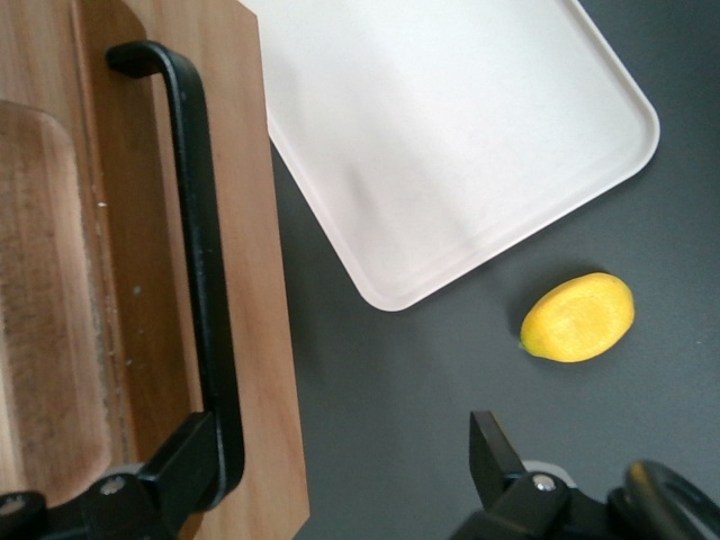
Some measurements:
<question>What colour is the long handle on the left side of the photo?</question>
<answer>Black</answer>
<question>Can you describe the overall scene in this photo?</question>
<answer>A wooden item with a black handle fills the left side, and a pale tray with rounded corners lies at the top on a dark grey surface. A single yellow lemon sits on the surface to the right. Black gripper parts reach in along the bottom edge.</answer>
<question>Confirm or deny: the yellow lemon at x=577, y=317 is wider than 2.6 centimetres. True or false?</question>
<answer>true</answer>
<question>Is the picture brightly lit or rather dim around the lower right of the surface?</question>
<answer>Rather dim</answer>
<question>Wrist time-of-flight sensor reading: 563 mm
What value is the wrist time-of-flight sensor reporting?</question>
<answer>The wrist time-of-flight sensor is reporting 563 mm.</answer>
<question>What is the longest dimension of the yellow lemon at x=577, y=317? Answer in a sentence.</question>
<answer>Based on the photo, the length of the yellow lemon at x=577, y=317 is estimated at 8.4 centimetres.</answer>
